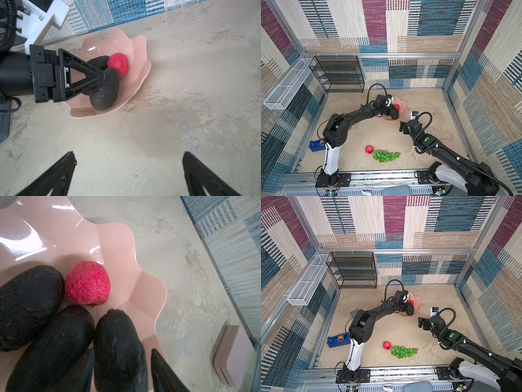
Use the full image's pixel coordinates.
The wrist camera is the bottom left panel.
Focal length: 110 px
- left or right the red fruit near (x=87, y=283): left
- the pale-pink scalloped fruit bowl near (x=115, y=247) offset from fingertips (meters; count right and up and forward as positive): -0.007, +0.069, +0.112
- L/R of the flat pink case near (x=231, y=353) w.r.t. gripper: right
